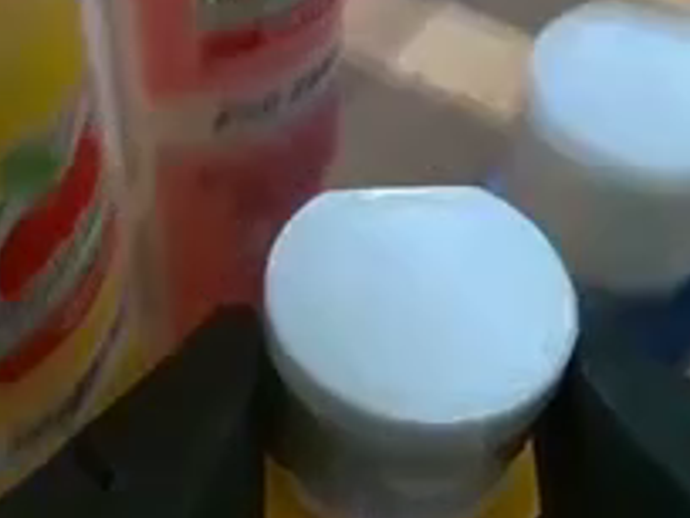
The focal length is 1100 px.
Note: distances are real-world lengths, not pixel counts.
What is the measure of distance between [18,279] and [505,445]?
1.84 inches

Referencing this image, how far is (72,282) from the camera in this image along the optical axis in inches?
4.32

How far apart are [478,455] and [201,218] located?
0.269 ft

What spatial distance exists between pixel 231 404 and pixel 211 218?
86mm

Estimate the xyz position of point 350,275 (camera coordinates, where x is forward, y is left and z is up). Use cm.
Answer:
(9.6, 0.0, -0.1)

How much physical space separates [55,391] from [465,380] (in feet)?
0.159

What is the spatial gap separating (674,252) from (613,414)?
4.6cm

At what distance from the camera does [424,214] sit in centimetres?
10.2

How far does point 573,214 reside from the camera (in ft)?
0.387

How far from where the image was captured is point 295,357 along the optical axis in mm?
91

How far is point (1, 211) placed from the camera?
0.308 feet

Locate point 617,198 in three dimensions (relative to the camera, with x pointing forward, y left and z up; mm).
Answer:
(114, -28, 6)

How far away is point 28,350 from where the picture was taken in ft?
0.358

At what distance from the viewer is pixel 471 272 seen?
0.098 metres

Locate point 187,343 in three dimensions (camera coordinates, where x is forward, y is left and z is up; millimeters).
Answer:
(95, 14, -7)

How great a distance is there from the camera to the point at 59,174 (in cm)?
9.9

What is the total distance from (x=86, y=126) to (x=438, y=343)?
39mm

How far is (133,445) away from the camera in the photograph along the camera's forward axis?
0.247 feet
